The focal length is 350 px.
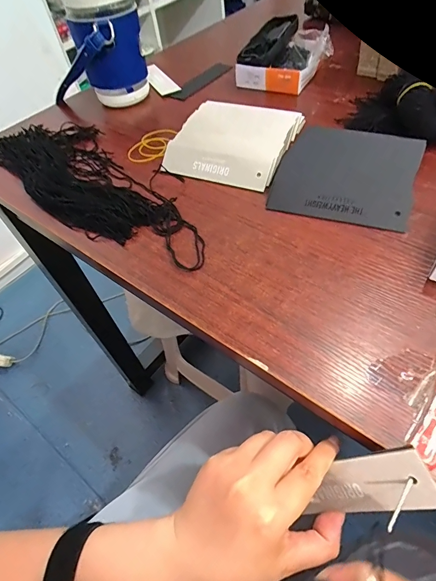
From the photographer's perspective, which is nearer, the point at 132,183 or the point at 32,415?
the point at 132,183

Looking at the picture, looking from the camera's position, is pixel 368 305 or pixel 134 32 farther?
pixel 134 32

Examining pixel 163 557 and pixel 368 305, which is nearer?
pixel 163 557

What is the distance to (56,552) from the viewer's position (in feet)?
0.738

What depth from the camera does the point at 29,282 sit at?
134.2 cm

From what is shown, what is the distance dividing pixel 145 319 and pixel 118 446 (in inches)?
17.89

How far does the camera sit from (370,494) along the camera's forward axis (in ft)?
0.686

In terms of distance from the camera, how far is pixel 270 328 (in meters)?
0.265

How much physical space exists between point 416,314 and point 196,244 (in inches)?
7.39

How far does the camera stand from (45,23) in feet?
3.702

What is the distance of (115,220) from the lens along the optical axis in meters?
0.347

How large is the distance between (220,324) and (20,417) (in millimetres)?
1007

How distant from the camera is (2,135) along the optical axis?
1.635 ft

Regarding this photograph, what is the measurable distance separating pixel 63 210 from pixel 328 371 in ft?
0.964

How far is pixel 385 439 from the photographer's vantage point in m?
0.208

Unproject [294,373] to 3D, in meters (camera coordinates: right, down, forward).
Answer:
(0.052, 0.056, 0.238)

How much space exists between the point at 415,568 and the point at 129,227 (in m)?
0.448

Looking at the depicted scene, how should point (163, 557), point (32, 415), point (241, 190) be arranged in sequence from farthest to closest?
point (32, 415)
point (241, 190)
point (163, 557)

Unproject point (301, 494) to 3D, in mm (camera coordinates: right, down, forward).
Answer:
(48, 116, 201)

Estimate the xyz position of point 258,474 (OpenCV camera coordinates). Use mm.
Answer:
(23, 105, 201)

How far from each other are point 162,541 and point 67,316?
1151mm

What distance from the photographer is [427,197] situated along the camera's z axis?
339 millimetres

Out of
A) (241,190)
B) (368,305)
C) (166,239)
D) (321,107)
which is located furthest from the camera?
(321,107)
